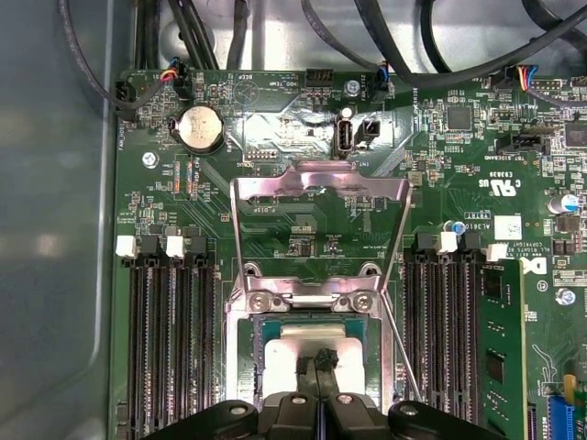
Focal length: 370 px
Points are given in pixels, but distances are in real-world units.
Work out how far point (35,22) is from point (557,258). ~23.5 centimeters
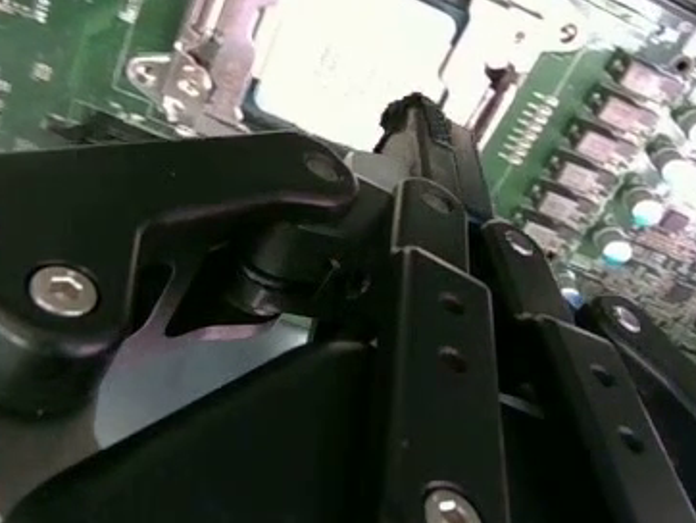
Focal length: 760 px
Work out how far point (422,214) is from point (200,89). ~10.1 centimeters
